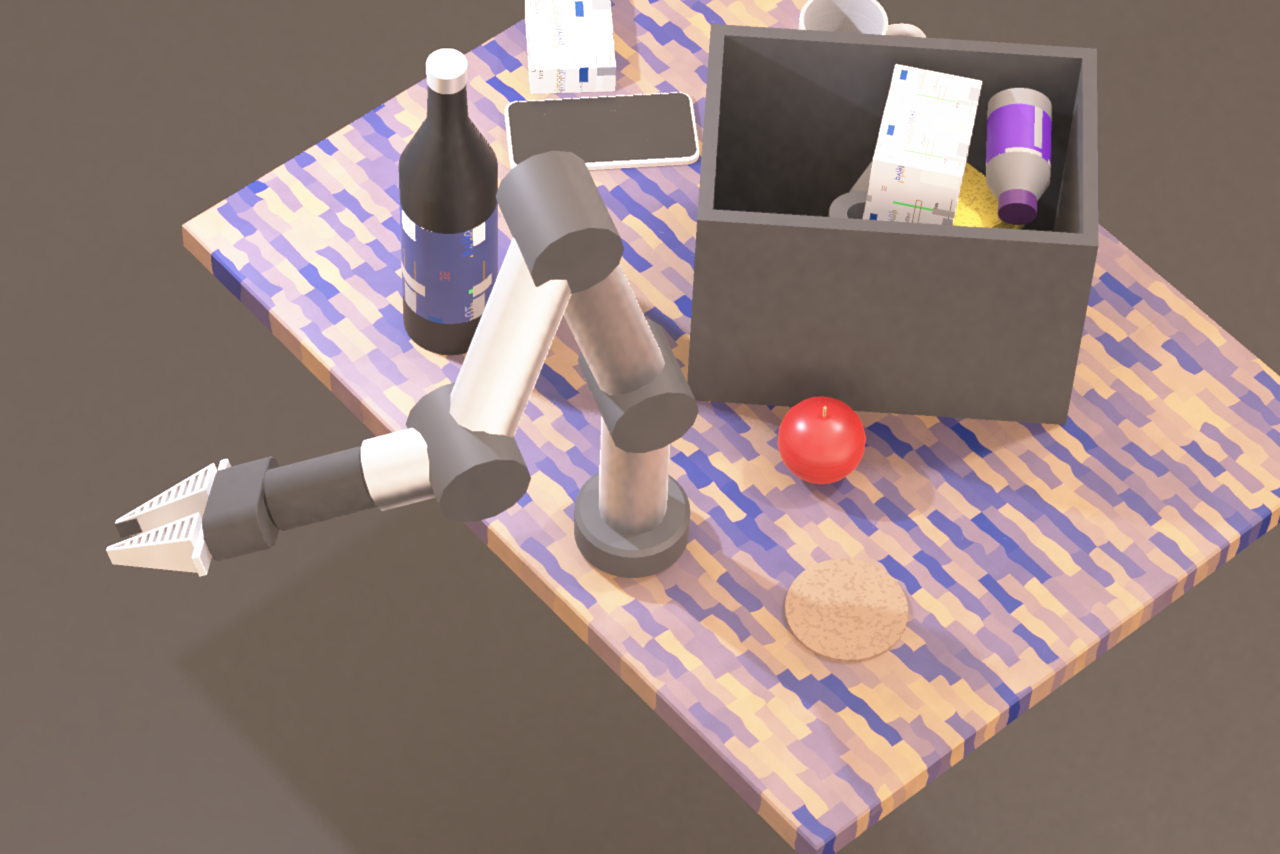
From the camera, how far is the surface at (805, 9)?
3.35 meters
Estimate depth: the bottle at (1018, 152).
3.11 meters
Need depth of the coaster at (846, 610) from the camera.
3.08 meters
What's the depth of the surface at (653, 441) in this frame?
2.97 meters
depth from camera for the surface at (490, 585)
4.00 meters
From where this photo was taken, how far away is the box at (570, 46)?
3.39 meters
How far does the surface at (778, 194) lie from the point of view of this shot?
3.29 meters
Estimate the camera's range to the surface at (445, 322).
3.19 meters
